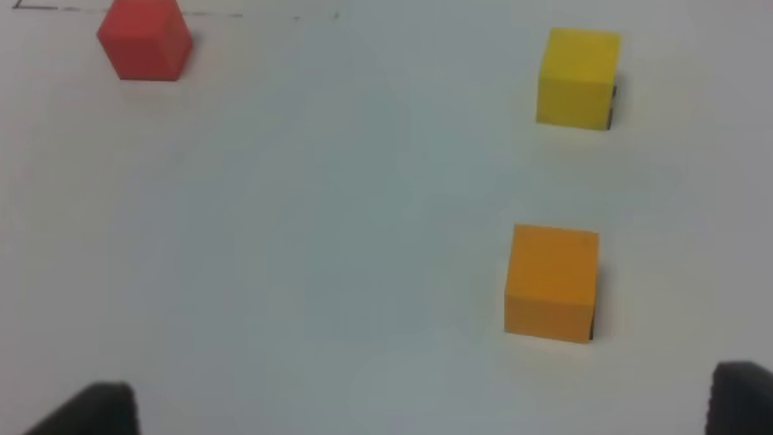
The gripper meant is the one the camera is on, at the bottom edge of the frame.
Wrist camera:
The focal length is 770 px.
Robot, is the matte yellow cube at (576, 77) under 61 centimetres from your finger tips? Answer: yep
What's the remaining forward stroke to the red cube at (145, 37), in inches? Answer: 14.4 inches
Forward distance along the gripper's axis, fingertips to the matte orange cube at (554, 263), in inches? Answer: 8.5 inches
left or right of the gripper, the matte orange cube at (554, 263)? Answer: right
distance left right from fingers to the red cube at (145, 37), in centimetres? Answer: 14.3 centimetres left
